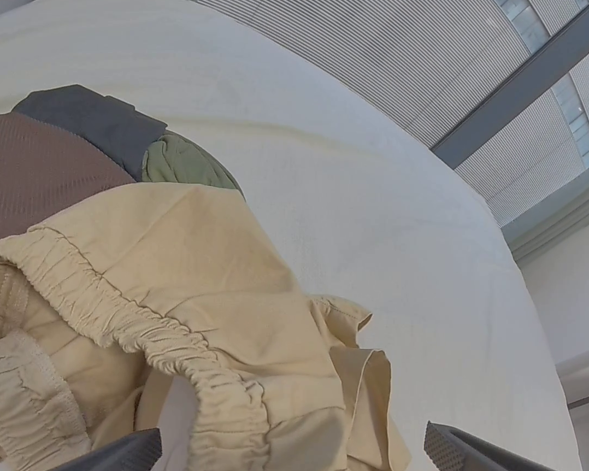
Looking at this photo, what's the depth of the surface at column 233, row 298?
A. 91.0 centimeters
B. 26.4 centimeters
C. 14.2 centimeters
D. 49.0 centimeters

C. 14.2 centimeters

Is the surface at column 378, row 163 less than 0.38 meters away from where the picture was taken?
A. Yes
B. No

B. No

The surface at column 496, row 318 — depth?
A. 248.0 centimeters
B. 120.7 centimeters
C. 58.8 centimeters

C. 58.8 centimeters

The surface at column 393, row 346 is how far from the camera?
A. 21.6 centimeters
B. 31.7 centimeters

B. 31.7 centimeters

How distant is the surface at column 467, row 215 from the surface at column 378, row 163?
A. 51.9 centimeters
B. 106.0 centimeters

A. 51.9 centimeters

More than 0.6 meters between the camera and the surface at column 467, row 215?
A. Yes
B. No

A. Yes

